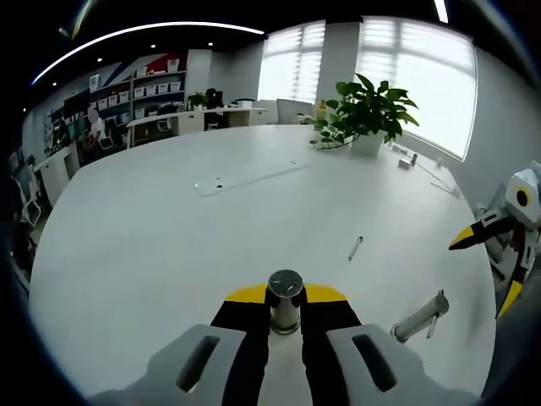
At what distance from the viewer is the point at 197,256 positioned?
0.603 ft

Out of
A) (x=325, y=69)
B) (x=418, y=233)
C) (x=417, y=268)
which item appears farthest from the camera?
(x=325, y=69)

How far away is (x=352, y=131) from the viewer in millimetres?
611

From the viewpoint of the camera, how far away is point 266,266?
0.618ft

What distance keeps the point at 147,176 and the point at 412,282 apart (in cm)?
54.5

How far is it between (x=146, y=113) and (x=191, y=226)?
17.057 ft

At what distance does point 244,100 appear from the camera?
126.87 inches

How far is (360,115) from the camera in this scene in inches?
23.78

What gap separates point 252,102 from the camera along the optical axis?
3222 mm

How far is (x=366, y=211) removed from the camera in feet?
1.009

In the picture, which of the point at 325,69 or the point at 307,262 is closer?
the point at 307,262

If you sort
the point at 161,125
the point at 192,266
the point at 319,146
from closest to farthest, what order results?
the point at 192,266
the point at 319,146
the point at 161,125

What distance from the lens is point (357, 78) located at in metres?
1.900

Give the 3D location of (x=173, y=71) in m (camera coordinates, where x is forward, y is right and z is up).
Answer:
(3.033, -2.861, 3.541)

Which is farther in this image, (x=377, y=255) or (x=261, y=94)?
(x=261, y=94)

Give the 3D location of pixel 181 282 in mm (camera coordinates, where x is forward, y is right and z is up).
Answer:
(151, -104, -79)

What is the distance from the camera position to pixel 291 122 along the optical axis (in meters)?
1.485

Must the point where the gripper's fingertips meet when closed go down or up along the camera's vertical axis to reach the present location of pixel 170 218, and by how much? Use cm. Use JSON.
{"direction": "up", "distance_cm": 3.9}

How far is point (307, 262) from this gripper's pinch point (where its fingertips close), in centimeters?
8.7

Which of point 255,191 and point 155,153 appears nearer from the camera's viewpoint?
point 255,191

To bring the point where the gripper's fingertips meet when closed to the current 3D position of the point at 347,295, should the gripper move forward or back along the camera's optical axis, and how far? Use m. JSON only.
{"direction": "forward", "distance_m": 0.047}

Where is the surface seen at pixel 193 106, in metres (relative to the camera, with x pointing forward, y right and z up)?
(2.482, -1.553, 1.738)

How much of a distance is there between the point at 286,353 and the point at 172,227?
0.692ft

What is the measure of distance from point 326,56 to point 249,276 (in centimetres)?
320.1

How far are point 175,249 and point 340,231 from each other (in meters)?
0.226

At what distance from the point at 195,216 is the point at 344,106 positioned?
2.198 feet

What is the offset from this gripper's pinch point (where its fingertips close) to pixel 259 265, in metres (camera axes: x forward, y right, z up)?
(0.073, -0.029, -0.007)
